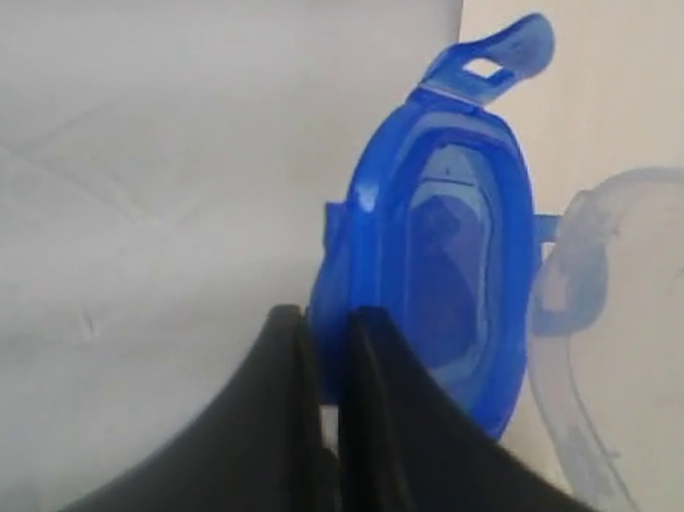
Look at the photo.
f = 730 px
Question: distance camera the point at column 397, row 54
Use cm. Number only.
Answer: 54.5

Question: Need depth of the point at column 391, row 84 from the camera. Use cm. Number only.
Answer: 55.0

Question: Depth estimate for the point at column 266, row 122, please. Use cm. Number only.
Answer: 52.8

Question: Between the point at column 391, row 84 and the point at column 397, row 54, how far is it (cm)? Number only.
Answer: 2.3

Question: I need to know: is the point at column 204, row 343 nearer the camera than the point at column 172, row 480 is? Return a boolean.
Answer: false

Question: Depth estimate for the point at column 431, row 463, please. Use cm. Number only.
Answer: 7.4

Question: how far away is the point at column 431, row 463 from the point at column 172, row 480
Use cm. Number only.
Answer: 2.5

